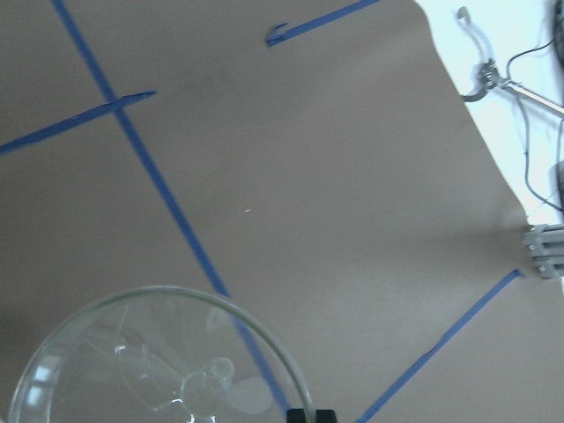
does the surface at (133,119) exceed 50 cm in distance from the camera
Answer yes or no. no
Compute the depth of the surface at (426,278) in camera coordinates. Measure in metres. 0.502
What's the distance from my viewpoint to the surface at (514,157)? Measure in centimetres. 67.5
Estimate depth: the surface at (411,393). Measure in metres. 0.466
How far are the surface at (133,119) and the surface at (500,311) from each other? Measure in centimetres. 51.2
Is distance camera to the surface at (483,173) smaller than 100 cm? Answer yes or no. yes
